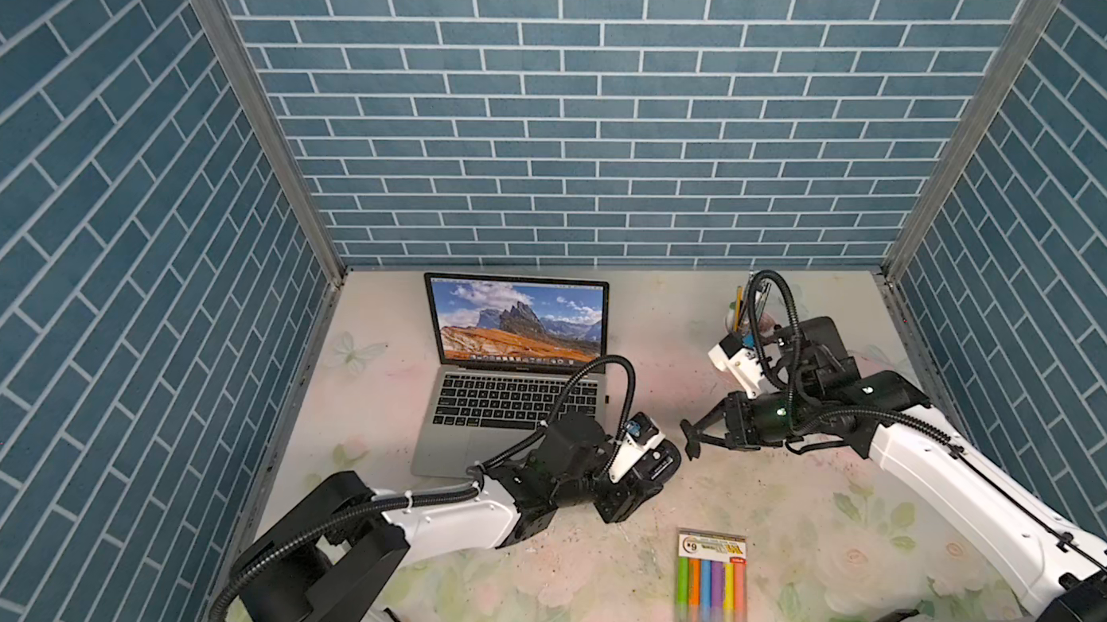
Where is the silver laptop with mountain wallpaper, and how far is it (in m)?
(504, 353), 1.036 m
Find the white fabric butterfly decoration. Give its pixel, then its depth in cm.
(342, 341), 111.5 cm
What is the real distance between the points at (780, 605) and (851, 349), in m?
0.50
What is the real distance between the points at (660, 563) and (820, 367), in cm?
41.2
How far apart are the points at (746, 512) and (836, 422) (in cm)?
38.6
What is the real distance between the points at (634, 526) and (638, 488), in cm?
15.4
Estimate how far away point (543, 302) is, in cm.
96.4
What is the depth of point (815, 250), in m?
1.24
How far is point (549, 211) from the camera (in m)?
1.17
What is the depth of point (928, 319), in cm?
116.8
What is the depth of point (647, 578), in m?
0.85
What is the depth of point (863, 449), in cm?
56.5
